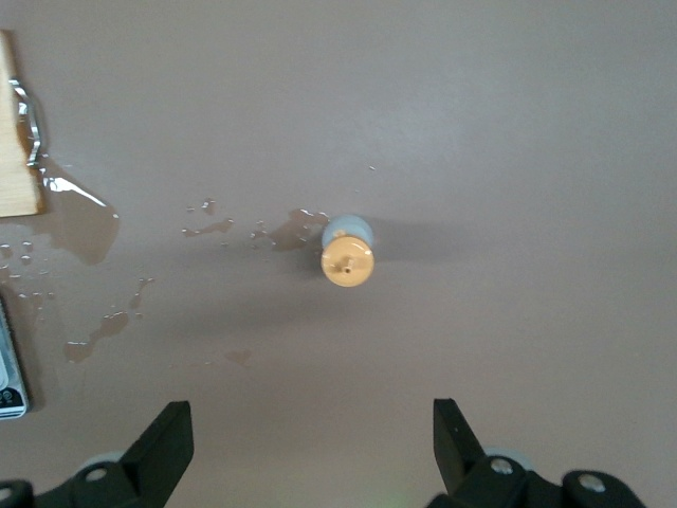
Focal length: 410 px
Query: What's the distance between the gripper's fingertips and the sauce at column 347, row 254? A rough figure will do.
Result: 27 cm
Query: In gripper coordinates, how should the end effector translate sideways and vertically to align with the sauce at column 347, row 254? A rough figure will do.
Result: right: 2 cm / up: 3 cm
